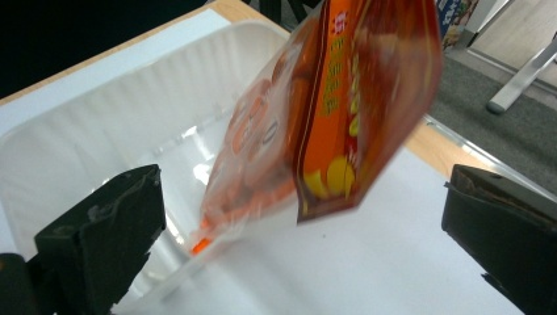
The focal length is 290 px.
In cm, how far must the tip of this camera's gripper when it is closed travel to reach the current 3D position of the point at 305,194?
1.0

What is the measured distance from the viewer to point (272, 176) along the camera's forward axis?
15.2 centimetres

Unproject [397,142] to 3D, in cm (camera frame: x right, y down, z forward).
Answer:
(4.0, -0.5, 9.5)

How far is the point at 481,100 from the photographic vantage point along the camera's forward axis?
3.912ft

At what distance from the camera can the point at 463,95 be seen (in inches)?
47.56

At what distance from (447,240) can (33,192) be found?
0.33 metres

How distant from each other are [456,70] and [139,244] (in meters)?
1.54

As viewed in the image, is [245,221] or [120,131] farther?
[120,131]

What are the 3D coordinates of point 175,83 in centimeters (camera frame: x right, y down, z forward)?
(-9.3, -6.9, 26.1)

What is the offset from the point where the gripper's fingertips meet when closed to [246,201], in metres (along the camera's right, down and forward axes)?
(-0.029, 0.020, 0.072)

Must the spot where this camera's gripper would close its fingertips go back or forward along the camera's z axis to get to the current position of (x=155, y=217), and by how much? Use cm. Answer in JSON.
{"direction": "back", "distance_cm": 3.2}

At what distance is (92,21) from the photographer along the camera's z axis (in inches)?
40.15

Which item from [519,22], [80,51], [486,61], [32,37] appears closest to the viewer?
[32,37]

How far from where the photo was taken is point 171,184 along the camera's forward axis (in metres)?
0.28

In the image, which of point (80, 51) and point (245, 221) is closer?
point (245, 221)

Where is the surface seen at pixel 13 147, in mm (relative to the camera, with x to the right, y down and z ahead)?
(-185, -7, 198)

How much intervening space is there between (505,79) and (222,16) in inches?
53.75

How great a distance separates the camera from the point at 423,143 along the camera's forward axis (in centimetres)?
32.3

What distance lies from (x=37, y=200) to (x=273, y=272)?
0.18 m

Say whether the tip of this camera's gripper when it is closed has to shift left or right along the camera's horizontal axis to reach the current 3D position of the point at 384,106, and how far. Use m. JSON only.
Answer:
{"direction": "right", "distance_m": 0.030}

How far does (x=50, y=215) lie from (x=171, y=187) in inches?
3.71

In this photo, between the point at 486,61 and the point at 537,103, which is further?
the point at 486,61

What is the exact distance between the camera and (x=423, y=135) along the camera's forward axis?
33.0 centimetres

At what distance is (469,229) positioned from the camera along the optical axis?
0.248 feet

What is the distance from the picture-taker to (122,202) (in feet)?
0.22

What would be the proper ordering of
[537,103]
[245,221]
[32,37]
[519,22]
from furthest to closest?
[519,22] → [537,103] → [32,37] → [245,221]

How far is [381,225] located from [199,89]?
21.5 cm
